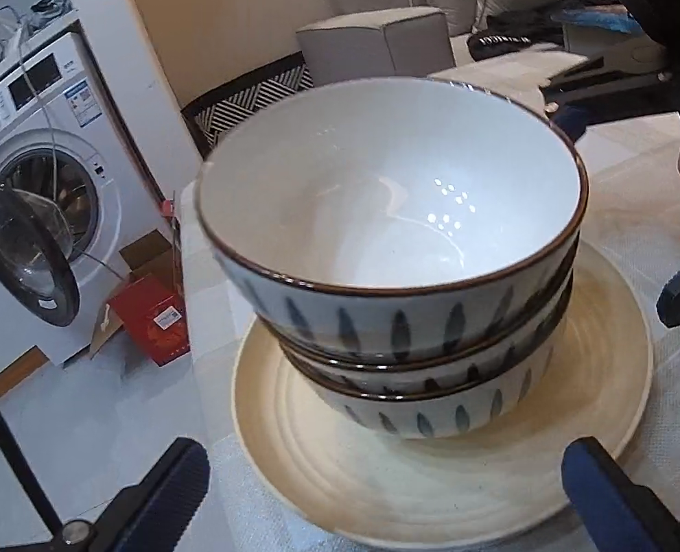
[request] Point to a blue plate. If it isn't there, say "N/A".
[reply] N/A
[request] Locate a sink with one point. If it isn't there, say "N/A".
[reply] N/A
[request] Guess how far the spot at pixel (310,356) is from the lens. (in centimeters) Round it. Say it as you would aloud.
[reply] twelve centimetres
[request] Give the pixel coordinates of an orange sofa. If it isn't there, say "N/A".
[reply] N/A
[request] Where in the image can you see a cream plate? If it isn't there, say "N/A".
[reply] (459,494)
